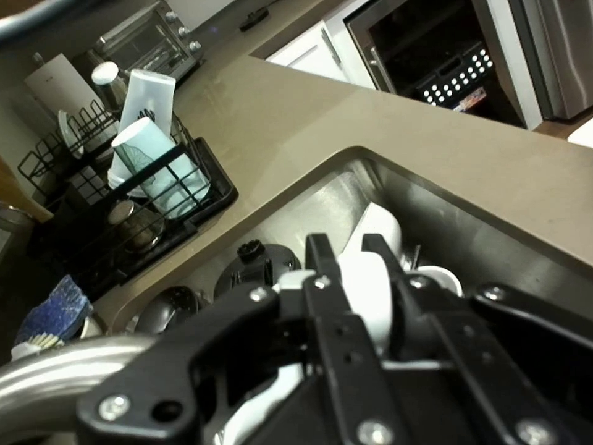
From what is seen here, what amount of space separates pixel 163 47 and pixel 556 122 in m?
1.796

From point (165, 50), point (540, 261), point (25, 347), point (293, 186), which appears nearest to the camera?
point (540, 261)

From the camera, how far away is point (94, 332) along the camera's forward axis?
0.554 m

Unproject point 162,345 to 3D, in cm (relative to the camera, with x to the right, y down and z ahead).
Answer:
(-3.0, 2.7, 9.9)

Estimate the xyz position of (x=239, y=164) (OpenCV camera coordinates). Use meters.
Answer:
(-0.106, -0.106, 0.829)

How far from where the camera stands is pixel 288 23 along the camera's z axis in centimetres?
186.5

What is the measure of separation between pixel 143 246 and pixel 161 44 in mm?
1755

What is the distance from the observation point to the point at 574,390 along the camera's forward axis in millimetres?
108

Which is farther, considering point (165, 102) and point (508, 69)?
point (508, 69)

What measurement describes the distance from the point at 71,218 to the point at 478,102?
6.000ft

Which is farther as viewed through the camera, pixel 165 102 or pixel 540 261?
pixel 165 102

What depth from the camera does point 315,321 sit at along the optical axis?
10.3cm

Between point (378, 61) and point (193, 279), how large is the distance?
5.307 feet

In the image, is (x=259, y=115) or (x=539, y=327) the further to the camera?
(x=259, y=115)

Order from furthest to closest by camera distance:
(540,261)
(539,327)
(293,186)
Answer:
1. (293,186)
2. (540,261)
3. (539,327)

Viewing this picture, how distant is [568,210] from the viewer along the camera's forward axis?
13.83 inches

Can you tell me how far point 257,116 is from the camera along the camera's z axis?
1001mm

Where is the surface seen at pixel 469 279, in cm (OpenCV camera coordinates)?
(20.3, 6.7, 54.9)

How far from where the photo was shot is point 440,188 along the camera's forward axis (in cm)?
46.7

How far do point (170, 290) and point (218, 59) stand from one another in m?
1.665

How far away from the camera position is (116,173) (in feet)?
2.381

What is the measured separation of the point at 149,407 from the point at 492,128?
488 millimetres

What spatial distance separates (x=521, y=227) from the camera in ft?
1.194
